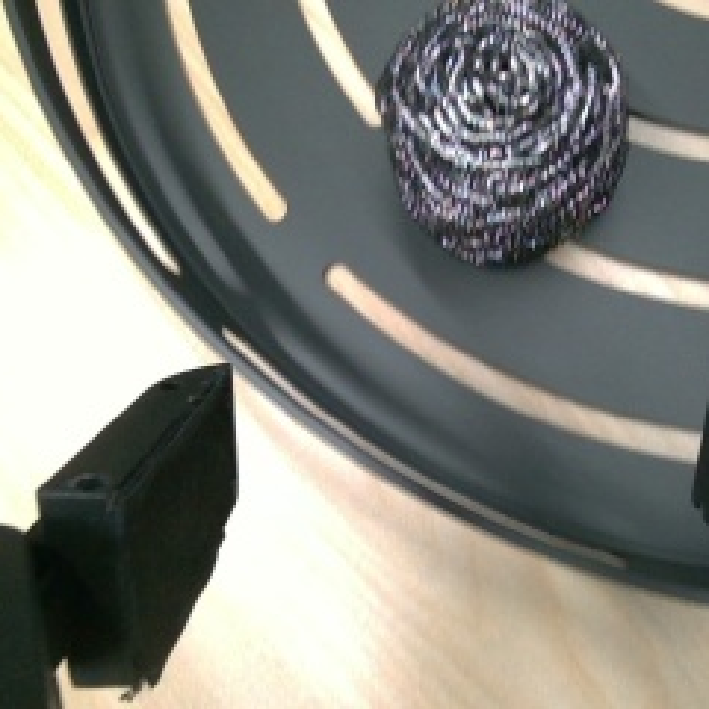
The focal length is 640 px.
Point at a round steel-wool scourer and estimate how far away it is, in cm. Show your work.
Pixel: (503, 101)
Endpoints: (388, 132), (624, 132)
Apparent size = 624 - 388 = 236 px
Real size ≈ 5.4 cm
Distance = focal length * real size / apparent size = 640 * 5.4 / 236 = 14.6 cm
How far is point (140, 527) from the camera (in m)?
0.068
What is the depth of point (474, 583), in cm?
17.1
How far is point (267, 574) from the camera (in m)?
0.179
